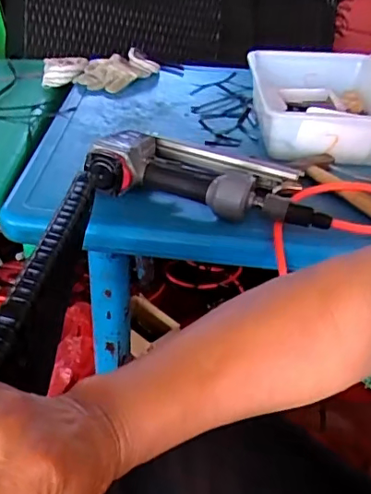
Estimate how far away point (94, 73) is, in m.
0.994
